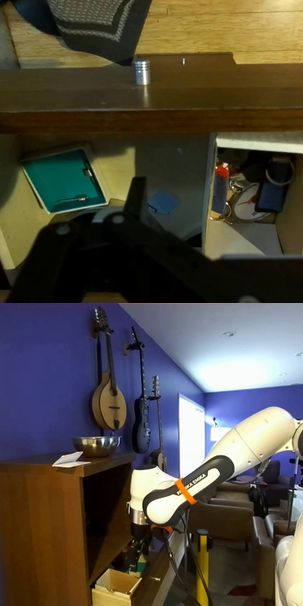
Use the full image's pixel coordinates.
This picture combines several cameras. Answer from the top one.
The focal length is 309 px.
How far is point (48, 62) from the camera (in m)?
1.349
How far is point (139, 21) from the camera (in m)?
1.239
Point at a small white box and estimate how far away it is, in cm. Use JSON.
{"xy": [273, 143], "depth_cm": 21.7}
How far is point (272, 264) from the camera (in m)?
0.093
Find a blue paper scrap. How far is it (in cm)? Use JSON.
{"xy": [164, 201], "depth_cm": 34.3}
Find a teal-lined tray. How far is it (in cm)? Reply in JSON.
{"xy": [65, 179], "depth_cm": 32.8}
